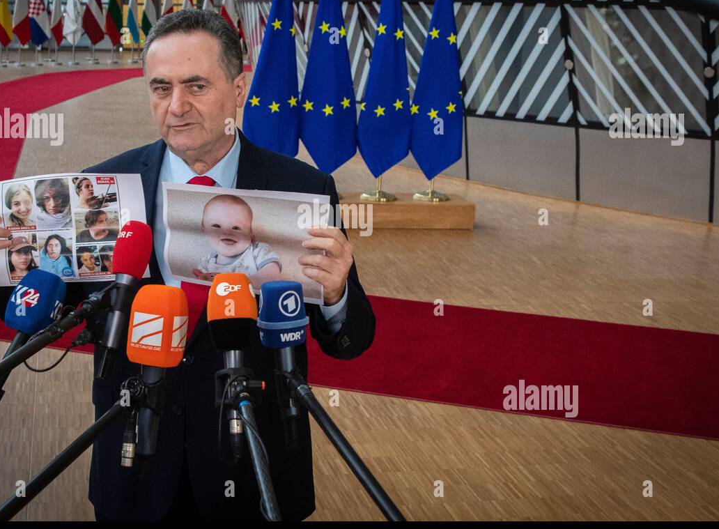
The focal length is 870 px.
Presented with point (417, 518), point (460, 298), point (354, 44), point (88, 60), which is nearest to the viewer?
point (417, 518)

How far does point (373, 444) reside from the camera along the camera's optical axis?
14.9 ft

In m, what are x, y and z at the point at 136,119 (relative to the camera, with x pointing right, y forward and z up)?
(-4.46, 17.24, 2.90)

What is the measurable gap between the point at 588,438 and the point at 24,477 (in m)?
2.87

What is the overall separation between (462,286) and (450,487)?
11.6ft

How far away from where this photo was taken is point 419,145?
996 centimetres

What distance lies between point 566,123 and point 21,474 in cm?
919

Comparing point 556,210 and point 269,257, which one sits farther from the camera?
point 556,210

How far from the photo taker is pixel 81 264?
1.83 meters

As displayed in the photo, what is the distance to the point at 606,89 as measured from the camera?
11.2 m

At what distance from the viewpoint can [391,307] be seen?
677cm

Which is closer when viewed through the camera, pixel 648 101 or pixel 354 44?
pixel 648 101

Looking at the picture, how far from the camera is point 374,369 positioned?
5520 millimetres

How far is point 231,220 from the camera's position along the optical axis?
5.77 ft

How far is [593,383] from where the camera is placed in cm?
545

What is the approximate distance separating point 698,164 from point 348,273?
9.41m

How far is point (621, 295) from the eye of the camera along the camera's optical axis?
24.4 ft

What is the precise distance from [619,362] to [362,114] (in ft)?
16.2

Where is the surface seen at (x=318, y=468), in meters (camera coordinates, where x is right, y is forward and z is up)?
(-0.20, 4.26, -1.00)

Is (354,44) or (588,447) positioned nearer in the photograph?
(588,447)

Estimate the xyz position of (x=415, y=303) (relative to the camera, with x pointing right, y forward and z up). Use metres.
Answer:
(0.44, 6.90, -0.31)

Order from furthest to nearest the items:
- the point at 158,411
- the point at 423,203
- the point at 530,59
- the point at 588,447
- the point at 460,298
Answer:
the point at 530,59 → the point at 423,203 → the point at 460,298 → the point at 588,447 → the point at 158,411

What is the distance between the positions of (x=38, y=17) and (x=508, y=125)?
2030cm
